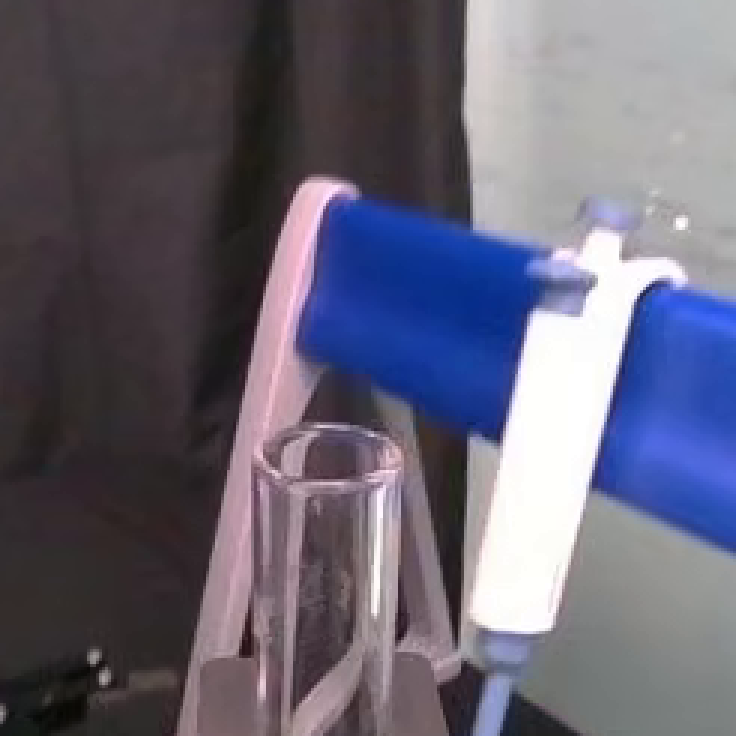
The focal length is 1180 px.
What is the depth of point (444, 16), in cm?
85.0
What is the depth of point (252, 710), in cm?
14.6
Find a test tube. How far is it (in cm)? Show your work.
Position in the image: (309, 602)
Opposite edges: (260, 684), (388, 686)
Size in pixels = √((388 - 260)² + (686 - 684)²) = 128 px
True size ≈ 1.5 cm
Depth = focal length × true size / size in pixels = 1180 × 1.5 / 128 = 13.8 cm
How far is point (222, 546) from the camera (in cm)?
54.6
